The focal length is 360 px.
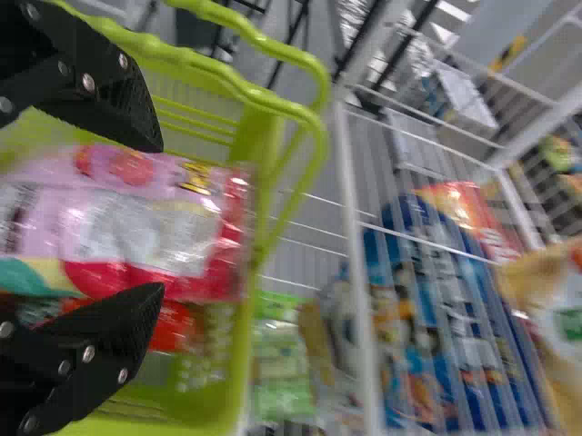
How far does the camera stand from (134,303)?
0.14 metres

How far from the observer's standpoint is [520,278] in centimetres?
33.3

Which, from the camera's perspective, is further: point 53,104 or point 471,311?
point 471,311

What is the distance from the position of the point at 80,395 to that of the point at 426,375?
0.33 metres

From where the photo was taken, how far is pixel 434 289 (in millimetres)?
380

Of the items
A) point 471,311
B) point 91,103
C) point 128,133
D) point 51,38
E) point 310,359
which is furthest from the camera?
point 310,359

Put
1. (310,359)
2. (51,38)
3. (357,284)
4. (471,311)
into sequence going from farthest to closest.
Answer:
(310,359), (471,311), (357,284), (51,38)

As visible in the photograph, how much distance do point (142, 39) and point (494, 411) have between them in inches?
15.28

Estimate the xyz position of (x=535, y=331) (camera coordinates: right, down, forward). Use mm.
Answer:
(203, 99, 300)

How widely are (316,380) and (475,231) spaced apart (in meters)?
0.28

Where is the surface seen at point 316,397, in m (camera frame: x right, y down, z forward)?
(0.029, 0.242, 0.473)

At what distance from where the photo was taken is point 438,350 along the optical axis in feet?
1.15

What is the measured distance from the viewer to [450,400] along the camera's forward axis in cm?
33.1

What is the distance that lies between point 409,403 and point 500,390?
0.09 meters

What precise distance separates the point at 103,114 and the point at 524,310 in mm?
355

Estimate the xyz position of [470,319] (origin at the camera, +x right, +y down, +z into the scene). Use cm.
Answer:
(17.3, 10.2, 35.1)

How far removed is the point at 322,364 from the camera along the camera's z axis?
469 mm

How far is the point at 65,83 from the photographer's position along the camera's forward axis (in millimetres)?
96

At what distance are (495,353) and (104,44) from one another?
37.6 cm

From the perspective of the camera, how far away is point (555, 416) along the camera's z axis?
275 mm

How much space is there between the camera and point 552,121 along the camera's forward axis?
1.423ft

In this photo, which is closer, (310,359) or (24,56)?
(24,56)

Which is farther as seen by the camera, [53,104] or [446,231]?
[446,231]
